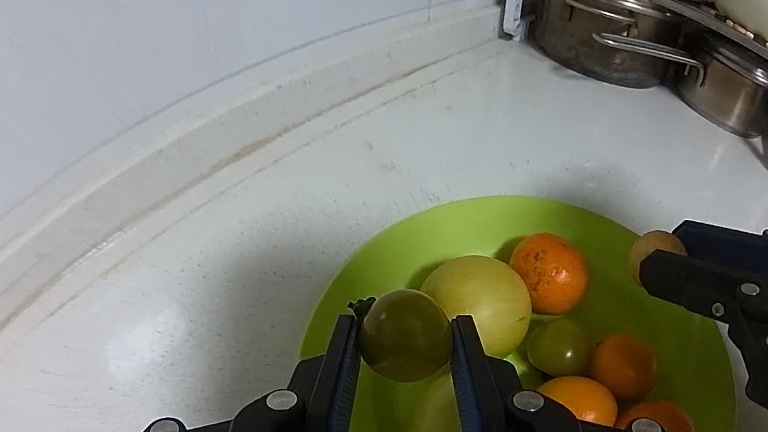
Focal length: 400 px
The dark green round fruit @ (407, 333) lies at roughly 9.8 cm from the camera.
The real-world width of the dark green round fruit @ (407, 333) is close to 2.4 cm.
